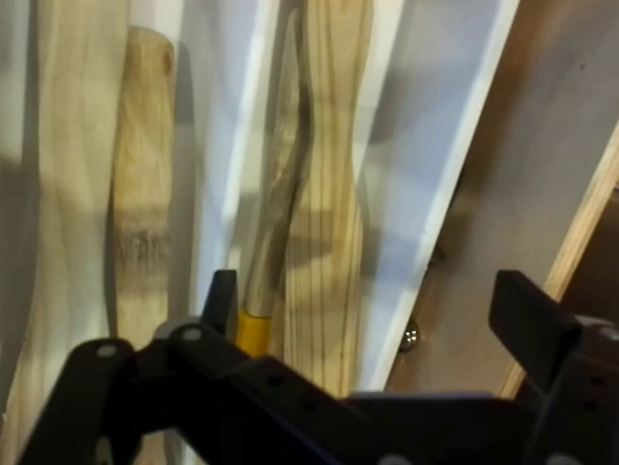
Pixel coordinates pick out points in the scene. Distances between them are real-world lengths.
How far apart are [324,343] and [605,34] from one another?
0.562 feet

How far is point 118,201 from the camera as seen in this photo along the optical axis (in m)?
0.181

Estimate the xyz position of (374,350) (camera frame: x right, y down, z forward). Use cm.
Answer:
(3.3, 6.1, 24.6)

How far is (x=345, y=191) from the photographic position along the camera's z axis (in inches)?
8.55

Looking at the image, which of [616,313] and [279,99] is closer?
[279,99]

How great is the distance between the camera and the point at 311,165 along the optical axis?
0.206 m

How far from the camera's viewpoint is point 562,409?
0.085 meters

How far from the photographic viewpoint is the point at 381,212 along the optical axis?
238 millimetres

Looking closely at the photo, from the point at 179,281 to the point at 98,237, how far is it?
44 mm

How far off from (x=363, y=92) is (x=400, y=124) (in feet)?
0.075

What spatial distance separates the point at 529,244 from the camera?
8.19 inches

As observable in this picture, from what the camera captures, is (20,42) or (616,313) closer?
(20,42)

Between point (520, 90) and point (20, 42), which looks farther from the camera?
point (520, 90)

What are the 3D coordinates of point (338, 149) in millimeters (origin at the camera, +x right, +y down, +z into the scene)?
(12, -36, 209)

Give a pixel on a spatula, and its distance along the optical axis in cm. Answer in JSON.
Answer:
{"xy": [328, 206], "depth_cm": 21.5}

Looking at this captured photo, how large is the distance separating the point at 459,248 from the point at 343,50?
0.367ft

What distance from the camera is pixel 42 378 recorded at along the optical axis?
0.629ft

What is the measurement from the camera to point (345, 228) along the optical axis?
0.223m
